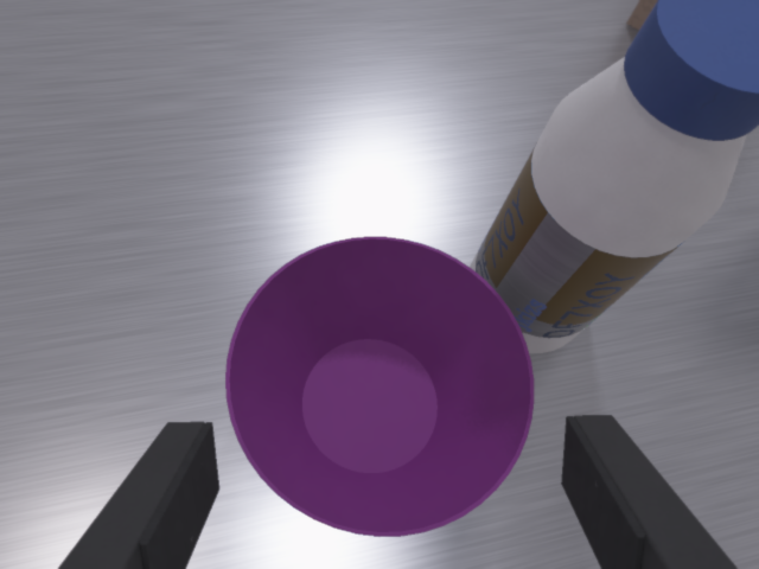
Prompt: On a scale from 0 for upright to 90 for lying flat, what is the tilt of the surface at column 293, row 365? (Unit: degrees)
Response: 31

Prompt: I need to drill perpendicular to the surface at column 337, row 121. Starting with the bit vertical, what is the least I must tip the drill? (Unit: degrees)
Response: 0

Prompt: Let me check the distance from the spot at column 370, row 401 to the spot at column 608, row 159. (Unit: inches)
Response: 4.0

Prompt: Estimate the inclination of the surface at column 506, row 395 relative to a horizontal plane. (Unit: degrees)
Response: 63

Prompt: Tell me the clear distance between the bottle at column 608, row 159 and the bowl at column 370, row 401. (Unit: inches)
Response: 0.3

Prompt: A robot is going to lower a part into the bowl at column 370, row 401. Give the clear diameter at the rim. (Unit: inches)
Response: 3.1

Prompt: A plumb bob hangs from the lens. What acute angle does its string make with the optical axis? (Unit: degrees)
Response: 27

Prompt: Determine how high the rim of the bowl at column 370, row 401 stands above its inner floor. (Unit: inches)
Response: 1.3

